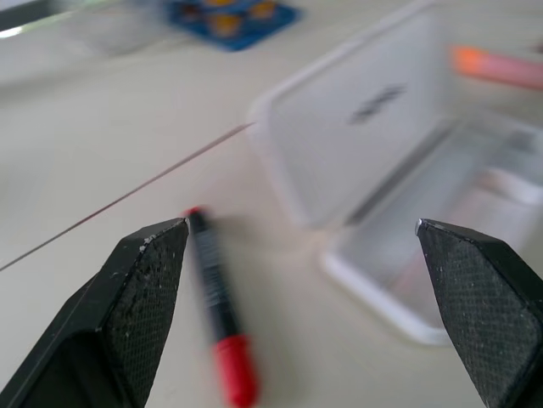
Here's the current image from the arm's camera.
(1) Is the camera more than 10 in away from the marker seen at (219, 318)? True or false?
Solution: False.
(2) Range to the point at (99, 201) in inches? A rough figure will do.
Solution: 10
(3) I'd like the distance from the camera to the point at (396, 88). Use inches. A rough figure will do.
Solution: 9
